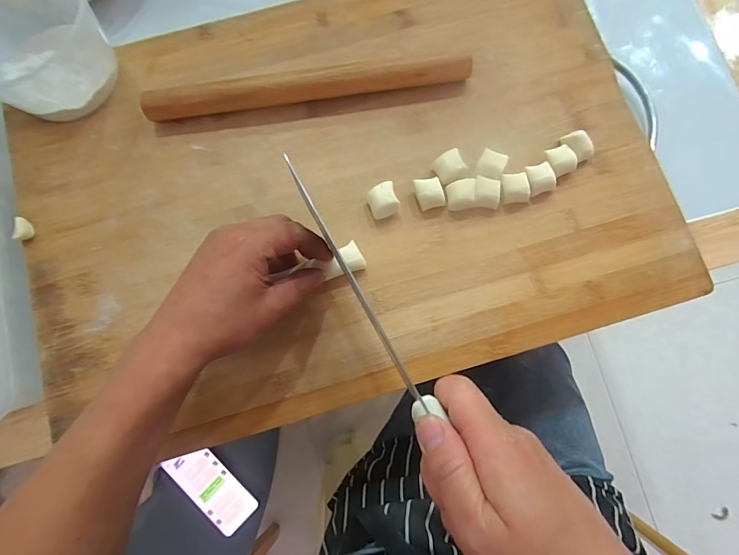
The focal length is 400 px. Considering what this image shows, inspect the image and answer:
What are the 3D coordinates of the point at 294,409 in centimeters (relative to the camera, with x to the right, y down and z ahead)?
(-6.1, 10.8, 33.0)

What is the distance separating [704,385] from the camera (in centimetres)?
108.3

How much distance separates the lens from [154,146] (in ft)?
1.251

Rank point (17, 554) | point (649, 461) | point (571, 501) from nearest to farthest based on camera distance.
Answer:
point (571, 501) → point (17, 554) → point (649, 461)

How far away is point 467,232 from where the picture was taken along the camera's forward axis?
0.359m

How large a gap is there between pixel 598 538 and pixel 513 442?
53mm

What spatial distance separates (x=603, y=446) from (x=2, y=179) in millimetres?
1290

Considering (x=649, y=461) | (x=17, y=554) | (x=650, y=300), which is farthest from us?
(x=649, y=461)

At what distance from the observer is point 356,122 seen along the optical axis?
1.262ft

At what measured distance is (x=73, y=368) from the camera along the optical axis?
0.341 metres

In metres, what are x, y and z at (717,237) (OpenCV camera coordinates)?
(0.329, -0.037, 0.381)

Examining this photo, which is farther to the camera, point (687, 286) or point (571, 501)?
point (687, 286)

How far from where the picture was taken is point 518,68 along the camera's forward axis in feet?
1.266

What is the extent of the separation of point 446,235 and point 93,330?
318mm

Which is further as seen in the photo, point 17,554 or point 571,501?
point 17,554

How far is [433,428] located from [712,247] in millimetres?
351

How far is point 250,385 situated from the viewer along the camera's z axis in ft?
1.106

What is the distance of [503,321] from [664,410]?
3.406 feet

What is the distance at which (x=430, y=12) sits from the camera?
0.406 meters

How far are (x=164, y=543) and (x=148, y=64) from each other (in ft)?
2.156

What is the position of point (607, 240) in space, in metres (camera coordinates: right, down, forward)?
(0.211, -0.033, 0.356)

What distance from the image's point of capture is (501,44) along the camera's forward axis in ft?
1.291

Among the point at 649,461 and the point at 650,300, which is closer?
the point at 650,300
